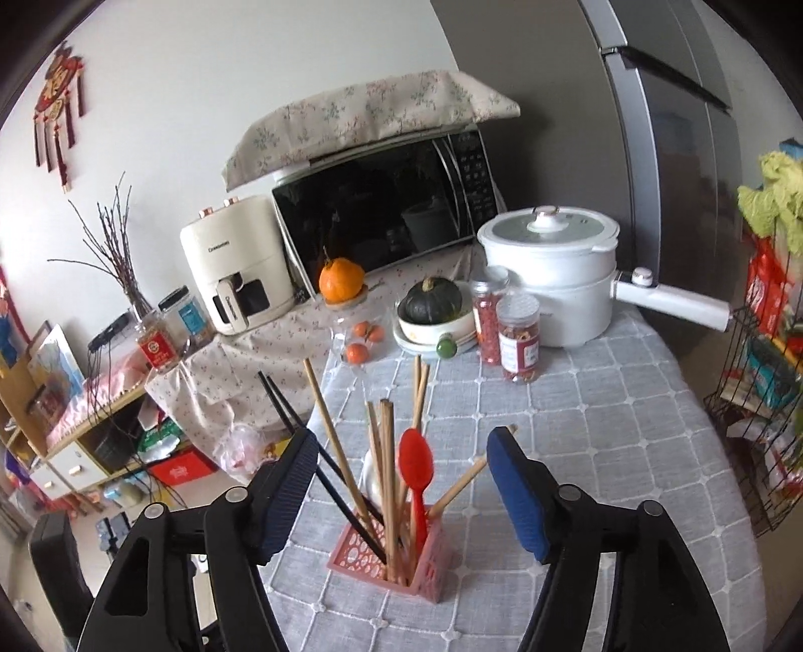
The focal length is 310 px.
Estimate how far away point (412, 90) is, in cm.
42.6
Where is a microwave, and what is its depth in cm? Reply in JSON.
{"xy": [394, 200], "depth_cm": 55.3}
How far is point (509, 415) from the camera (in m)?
0.383
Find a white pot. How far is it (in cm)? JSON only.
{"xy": [558, 254], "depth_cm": 34.7}
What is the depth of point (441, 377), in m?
0.480
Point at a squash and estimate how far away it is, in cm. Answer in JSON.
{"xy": [433, 300], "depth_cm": 49.1}
